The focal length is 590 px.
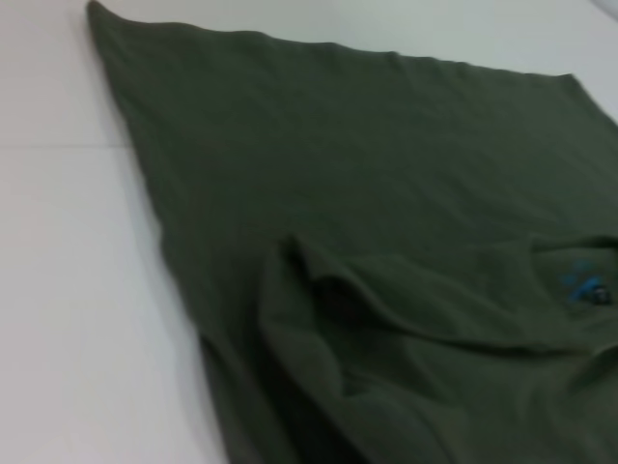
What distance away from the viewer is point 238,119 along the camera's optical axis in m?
0.40

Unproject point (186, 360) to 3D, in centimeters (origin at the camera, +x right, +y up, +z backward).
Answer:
(-5.0, -5.4, -25.7)

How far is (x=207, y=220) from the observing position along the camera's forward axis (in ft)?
1.04

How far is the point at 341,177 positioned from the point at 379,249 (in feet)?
0.21

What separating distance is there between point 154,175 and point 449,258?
18.3 cm

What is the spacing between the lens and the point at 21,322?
0.802ft

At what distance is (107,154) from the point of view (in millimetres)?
332

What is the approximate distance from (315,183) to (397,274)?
81mm

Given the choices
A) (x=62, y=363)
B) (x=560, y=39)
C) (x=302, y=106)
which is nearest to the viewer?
(x=62, y=363)

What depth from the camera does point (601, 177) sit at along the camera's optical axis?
1.667 ft

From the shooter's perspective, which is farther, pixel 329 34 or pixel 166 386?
pixel 329 34

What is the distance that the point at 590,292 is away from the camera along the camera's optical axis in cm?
38.5

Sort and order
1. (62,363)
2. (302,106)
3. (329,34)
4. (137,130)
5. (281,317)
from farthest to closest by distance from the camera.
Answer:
(329,34) → (302,106) → (137,130) → (281,317) → (62,363)

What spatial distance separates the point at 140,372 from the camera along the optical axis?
0.806ft

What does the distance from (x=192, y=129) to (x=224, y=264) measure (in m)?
0.12

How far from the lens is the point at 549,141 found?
0.53 m

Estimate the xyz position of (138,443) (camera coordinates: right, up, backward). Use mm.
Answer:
(-62, -79, -226)

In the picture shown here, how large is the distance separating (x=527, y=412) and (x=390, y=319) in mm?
79

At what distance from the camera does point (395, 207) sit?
15.10 inches

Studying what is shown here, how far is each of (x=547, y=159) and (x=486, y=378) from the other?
0.874 feet

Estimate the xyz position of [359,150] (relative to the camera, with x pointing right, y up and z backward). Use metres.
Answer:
(0.041, 0.061, -0.418)

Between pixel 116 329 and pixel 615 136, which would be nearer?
pixel 116 329
